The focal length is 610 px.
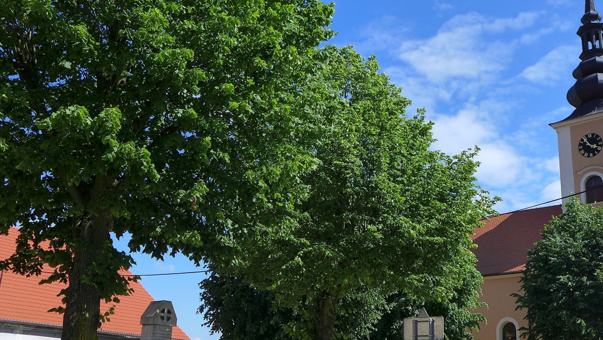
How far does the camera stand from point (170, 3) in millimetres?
9610

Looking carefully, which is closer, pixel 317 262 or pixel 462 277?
pixel 317 262

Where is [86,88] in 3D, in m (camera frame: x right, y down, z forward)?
(-3.31, -1.26, 10.02)

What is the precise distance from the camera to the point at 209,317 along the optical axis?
28.6 m

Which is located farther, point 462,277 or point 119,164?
point 462,277

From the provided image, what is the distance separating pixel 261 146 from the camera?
33.8 feet

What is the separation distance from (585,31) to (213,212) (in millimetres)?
34468

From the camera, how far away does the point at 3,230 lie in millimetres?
10755

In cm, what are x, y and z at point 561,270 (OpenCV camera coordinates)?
(1047, 401, 2358)

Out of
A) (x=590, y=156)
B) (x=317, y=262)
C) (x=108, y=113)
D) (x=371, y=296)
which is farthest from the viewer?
(x=590, y=156)

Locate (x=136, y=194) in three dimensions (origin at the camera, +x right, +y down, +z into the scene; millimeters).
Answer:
(-2639, 397, 10239)

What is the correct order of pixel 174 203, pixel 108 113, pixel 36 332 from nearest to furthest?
pixel 108 113
pixel 174 203
pixel 36 332

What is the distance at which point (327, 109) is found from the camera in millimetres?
12276

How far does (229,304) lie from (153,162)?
695 inches

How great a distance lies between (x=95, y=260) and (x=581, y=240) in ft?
67.0

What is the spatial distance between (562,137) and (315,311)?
26.9m

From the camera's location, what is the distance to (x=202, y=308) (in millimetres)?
28973

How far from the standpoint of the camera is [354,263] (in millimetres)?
12695

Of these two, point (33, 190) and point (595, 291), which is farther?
point (595, 291)

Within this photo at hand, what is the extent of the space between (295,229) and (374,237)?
6.05 ft

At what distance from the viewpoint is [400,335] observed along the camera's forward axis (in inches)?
1037

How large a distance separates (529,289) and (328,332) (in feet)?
44.0

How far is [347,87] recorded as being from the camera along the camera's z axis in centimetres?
1555
